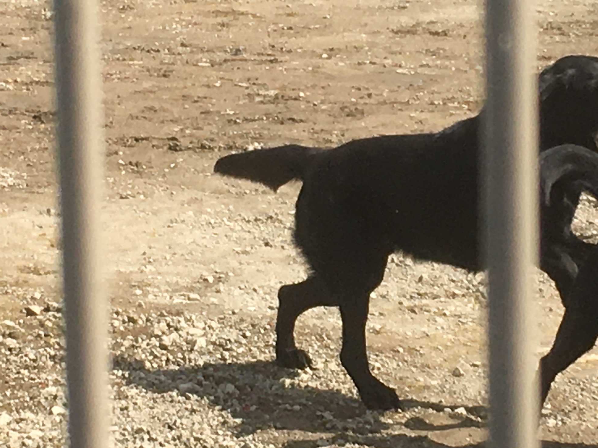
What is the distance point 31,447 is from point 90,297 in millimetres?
3050

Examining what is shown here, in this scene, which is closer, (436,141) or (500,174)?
(500,174)

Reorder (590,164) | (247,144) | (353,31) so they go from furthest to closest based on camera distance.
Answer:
(353,31) > (247,144) > (590,164)

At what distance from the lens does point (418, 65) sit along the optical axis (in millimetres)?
9445

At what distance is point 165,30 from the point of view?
1084cm

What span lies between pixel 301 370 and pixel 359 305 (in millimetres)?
360

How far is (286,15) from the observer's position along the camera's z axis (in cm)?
1123

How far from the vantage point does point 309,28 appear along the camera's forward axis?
10744 mm

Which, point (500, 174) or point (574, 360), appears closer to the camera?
point (500, 174)

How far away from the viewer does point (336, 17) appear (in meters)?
11.1

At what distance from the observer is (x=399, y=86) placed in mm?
8854

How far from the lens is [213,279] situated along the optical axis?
5.59 metres

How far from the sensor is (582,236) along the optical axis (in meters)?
5.69

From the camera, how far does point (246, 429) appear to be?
4324 millimetres

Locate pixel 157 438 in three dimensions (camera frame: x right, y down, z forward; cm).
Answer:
(-35, 54, 425)

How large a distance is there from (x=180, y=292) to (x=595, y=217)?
1.61 meters

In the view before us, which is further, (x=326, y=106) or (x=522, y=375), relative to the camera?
(x=326, y=106)

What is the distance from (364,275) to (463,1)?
729 centimetres

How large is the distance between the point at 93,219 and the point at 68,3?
0.52 feet

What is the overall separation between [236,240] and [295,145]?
4.01 feet

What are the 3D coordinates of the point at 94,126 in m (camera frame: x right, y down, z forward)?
(-0.15, -0.07, 1.22)

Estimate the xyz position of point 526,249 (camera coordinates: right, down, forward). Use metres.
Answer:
(0.14, 0.02, 1.05)

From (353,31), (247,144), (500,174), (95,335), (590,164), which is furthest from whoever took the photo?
(353,31)
